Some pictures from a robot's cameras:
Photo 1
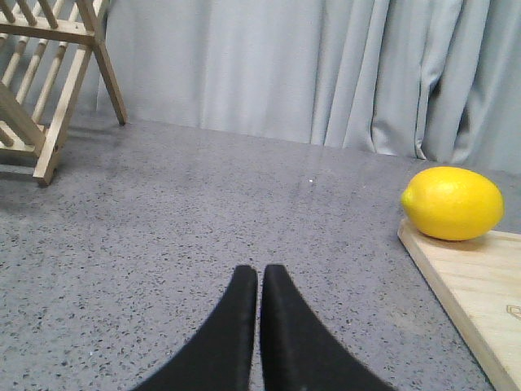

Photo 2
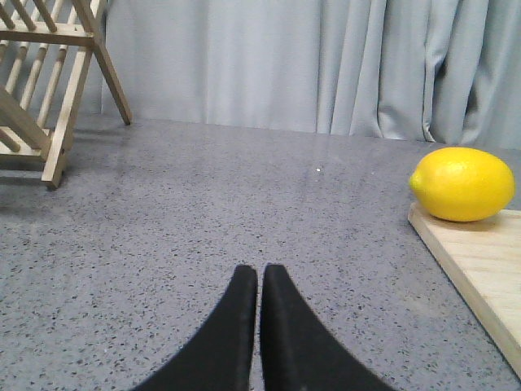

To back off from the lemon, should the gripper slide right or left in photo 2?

left

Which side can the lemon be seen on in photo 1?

right

